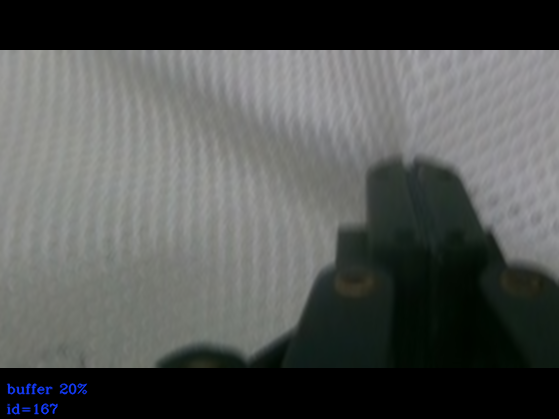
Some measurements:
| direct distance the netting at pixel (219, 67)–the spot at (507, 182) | 9.8 cm. |
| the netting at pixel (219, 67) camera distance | 16.6 cm. |
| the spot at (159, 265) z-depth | 14.3 cm. |
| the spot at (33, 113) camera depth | 17.1 cm. |
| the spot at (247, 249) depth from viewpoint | 14.6 cm. |
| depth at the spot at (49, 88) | 17.5 cm. |
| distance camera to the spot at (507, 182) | 11.8 cm. |
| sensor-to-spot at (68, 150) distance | 16.3 cm. |
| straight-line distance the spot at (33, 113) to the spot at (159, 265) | 7.0 cm. |
